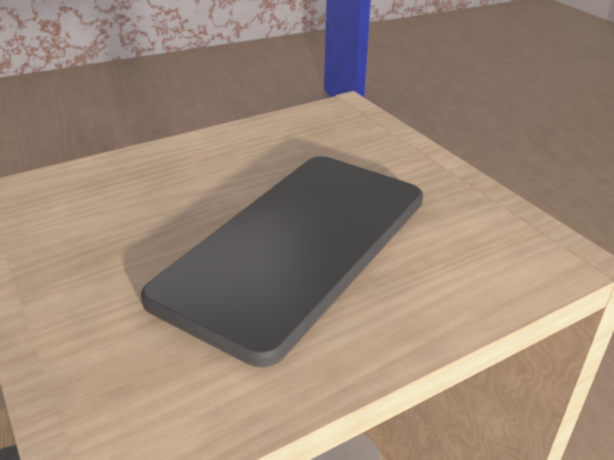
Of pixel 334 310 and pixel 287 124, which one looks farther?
pixel 287 124

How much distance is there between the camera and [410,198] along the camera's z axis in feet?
1.087

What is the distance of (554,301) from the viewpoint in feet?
0.918

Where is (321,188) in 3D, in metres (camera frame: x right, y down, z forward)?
(0.008, -0.022, 0.338)

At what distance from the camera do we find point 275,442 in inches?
8.64

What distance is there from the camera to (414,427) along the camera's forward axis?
500mm

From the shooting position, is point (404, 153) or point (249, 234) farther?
point (404, 153)

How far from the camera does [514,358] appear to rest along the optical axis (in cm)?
36.9

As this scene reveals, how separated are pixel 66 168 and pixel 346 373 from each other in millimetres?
218

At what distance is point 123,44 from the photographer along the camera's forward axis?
125.14 inches

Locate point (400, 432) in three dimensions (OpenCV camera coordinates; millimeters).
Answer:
(77, 167, 523)

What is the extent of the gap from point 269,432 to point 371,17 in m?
3.752

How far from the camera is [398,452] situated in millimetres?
536

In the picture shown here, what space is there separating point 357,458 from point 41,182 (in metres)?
0.276

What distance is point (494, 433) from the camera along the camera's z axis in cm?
40.8

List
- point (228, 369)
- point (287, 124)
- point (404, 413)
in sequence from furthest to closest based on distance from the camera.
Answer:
point (404, 413), point (287, 124), point (228, 369)

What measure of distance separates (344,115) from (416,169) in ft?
0.267

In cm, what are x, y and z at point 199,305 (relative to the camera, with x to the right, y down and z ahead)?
(-4.5, 3.1, 26.3)

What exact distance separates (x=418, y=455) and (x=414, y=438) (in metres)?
0.016

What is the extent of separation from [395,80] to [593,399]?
6.255 feet

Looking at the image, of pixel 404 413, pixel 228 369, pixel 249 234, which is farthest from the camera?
pixel 404 413

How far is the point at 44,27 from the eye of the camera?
2.979 metres
